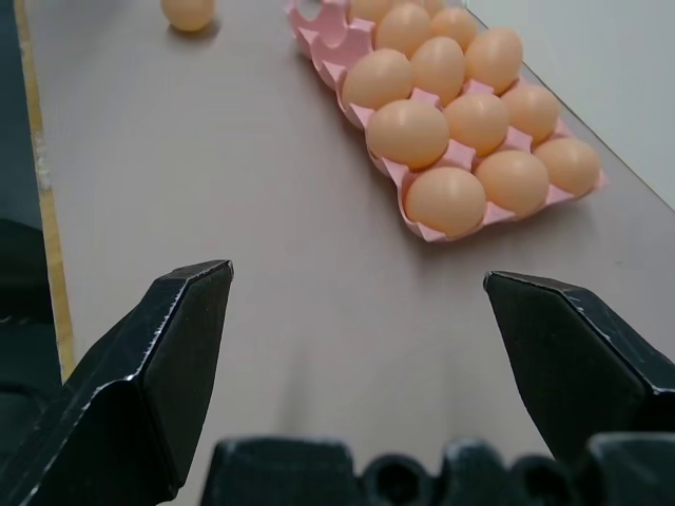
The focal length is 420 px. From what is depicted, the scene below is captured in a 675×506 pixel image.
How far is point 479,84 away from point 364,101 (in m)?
0.086

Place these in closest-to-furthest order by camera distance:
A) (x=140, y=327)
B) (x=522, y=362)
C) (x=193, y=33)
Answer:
1. (x=140, y=327)
2. (x=522, y=362)
3. (x=193, y=33)

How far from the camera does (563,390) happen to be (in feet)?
0.240

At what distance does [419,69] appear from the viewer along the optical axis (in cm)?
27.0

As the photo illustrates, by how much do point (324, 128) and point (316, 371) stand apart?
0.571ft

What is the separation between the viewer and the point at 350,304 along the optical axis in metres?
0.211

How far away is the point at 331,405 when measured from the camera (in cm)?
18.1

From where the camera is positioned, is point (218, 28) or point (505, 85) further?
point (218, 28)

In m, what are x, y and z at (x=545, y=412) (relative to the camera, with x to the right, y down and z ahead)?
(0.041, 0.031, 0.079)

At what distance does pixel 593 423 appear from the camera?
0.066 metres

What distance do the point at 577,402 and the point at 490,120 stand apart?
20.8 cm

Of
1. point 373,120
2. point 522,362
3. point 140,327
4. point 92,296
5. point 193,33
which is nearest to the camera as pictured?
point 140,327

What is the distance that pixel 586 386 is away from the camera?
67 mm

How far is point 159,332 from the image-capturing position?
0.062 meters

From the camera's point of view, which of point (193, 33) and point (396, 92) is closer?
point (396, 92)

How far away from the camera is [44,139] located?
254 millimetres

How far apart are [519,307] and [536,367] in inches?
0.51

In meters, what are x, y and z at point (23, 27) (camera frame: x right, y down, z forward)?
(-0.235, -0.171, 0.314)

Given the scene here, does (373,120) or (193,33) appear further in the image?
(193,33)

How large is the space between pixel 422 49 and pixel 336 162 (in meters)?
0.096

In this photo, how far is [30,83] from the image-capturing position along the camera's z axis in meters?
0.282

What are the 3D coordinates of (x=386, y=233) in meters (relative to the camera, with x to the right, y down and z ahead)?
(0.031, -0.011, 0.243)

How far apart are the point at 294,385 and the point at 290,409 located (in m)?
0.011
